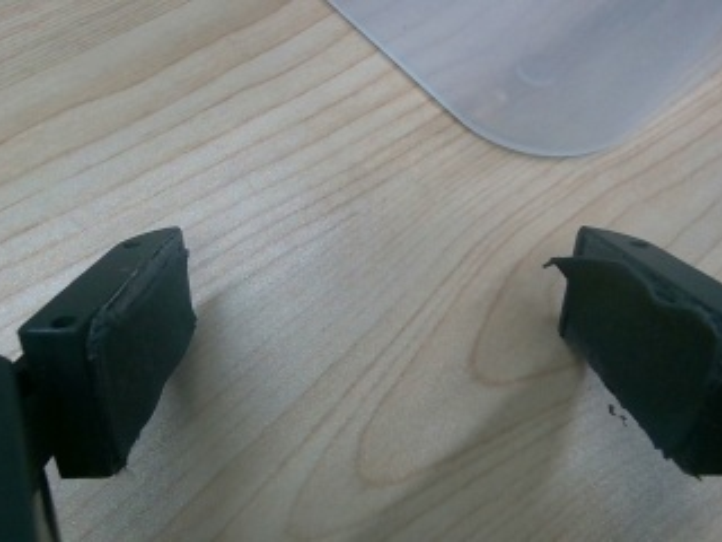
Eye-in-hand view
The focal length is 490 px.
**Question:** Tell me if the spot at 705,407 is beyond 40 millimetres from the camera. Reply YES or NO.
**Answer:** YES

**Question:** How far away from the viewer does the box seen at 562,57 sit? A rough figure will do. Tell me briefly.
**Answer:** That's 139 millimetres.

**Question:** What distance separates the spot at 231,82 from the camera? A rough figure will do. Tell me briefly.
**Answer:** Somewhere near 130 millimetres.

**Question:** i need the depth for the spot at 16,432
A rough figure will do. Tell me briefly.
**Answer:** The camera is 51 millimetres from the spot at 16,432.

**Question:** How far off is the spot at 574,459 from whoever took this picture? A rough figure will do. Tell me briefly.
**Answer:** 97 millimetres.

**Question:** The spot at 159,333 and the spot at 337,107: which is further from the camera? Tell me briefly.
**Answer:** The spot at 337,107, by depth.

